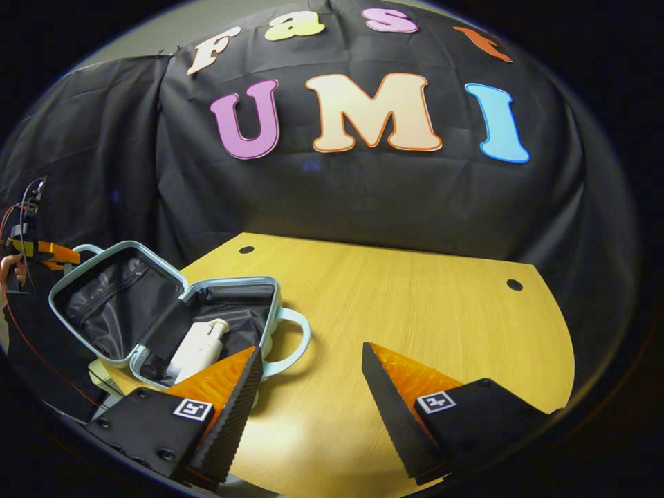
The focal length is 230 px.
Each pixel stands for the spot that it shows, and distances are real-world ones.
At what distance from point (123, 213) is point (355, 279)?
1061 millimetres

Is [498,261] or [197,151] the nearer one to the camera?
[498,261]

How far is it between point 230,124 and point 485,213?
0.945 meters

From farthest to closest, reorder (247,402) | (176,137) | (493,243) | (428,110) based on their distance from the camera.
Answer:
(176,137) → (493,243) → (428,110) → (247,402)

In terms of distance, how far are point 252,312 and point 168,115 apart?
111.6 centimetres

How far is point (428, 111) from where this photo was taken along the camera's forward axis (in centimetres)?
48.6

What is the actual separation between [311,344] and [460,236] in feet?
1.899

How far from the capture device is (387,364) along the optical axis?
0.358ft

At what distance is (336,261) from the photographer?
0.675 metres

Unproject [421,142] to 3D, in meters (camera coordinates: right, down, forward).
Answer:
(0.266, -0.348, 0.535)

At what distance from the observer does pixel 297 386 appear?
0.288m

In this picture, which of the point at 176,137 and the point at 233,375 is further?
the point at 176,137

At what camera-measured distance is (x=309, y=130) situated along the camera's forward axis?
0.603 metres

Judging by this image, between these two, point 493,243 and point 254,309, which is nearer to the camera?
point 254,309

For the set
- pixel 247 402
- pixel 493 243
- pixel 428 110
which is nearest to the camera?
pixel 247 402

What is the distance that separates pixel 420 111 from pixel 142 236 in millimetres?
1294

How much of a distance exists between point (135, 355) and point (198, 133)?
3.049ft

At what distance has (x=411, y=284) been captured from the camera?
0.540m

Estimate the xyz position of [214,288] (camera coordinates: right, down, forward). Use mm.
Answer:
(-269, 101, 449)

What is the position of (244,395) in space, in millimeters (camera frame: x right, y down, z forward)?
(-42, 84, 83)

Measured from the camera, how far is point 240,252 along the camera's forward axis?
770 mm

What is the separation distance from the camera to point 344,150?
2.009 feet

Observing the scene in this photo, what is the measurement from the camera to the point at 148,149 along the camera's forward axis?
2.272 ft
